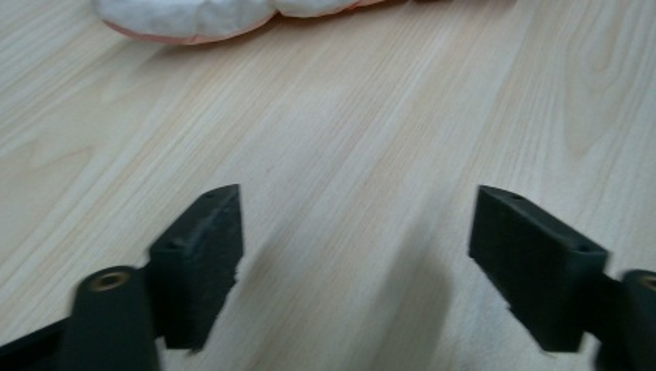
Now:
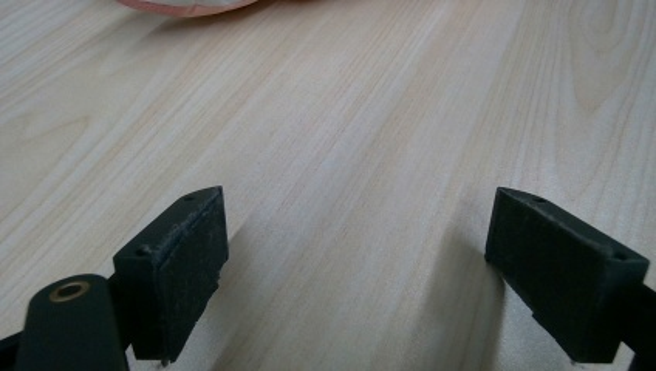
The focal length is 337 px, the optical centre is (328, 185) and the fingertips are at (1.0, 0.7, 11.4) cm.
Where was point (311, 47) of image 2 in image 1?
[310, 77]
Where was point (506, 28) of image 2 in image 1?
[504, 62]
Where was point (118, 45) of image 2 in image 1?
[120, 70]
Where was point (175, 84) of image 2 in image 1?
[176, 114]
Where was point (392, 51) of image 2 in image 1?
[389, 85]
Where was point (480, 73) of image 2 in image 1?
[474, 111]
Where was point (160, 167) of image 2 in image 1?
[160, 203]
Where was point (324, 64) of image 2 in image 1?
[322, 96]
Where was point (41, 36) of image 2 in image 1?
[44, 58]
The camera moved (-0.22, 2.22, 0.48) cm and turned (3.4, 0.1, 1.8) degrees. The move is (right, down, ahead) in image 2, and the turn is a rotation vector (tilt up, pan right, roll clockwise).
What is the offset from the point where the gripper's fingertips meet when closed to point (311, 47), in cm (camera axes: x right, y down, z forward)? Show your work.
Match in image 1: (310, 77)
Lens distortion: small
Without the rotation = (310, 77) rotated by (-3.4, -0.1, -1.8) degrees = (307, 99)
Disparity in y = 99 − 47 = 52 px
Pixels from centre = 99 − 185 = -86 px
Depth = (focal length × move down − pixels from centre × move ahead) / disparity = (337 × 2.22 − (-86) × 0.48) / 52 = (748.14 − (-41.28)) / 52 = 789.42 / 52 = 15.2 cm
Right of the camera = (x − centre x) × depth / focal length = (311 − 328) × 15.2 / 337 = -0.8 cm
Down from the camera = (y − centre y) × depth / focal length = (47 − 185) × 15.2 / 337 = -6.2 cm
Offset = (right, down, depth) − fingertips = (-0.8, -6.2, 15.2) − (1.0, 0.7, 11.4) = (-1.8, -6.9, 3.8) cm
Between the fingers? no
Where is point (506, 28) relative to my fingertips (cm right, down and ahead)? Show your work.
Match in image 1: (504, 62)
Lens distortion: small
Without the rotation = (504, 62) rotated by (-3.4, -0.1, -1.8) degrees = (496, 79)
Disparity in y = 79 − 28 = 51 px
Pixels from centre = 79 − 185 = -106 px
Depth = (focal length × move down − pixels from centre × move ahead) / disparity = (337 × 2.22 − (-106) × 0.48) / 51 = (748.14 − (-50.88)) / 51 = 799.02 / 51 = 15.7 cm
Right of the camera = (x − centre x) × depth / focal length = (506 − 328) × 15.7 / 337 = 8.3 cm
Down from the camera = (y − centre y) × depth / focal length = (28 − 185) × 15.7 / 337 = -7.3 cm
Offset = (right, down, depth) − fingertips = (8.3, -7.3, 15.7) − (1.0, 0.7, 11.4) = (7.3, -8.0, 4.3) cm
Between the fingers? no
